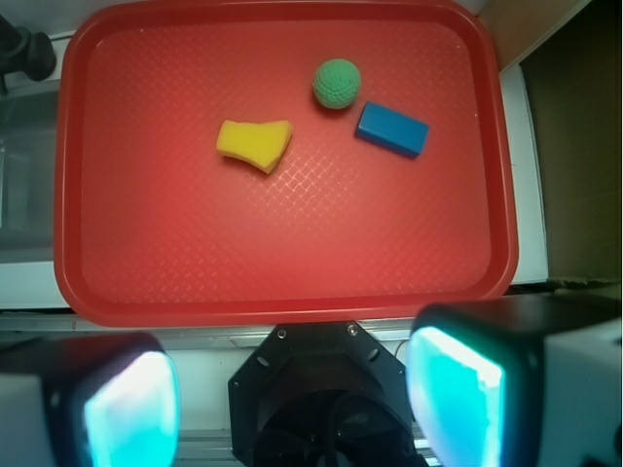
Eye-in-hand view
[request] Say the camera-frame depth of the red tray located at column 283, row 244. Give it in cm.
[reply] 29
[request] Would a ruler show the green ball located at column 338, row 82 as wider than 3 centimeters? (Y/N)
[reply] Y
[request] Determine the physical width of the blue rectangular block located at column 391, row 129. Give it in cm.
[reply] 3
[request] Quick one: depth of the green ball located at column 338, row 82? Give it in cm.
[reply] 27
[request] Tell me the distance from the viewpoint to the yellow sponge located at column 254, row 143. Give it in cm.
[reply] 27
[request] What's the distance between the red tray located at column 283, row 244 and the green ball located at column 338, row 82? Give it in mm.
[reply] 147
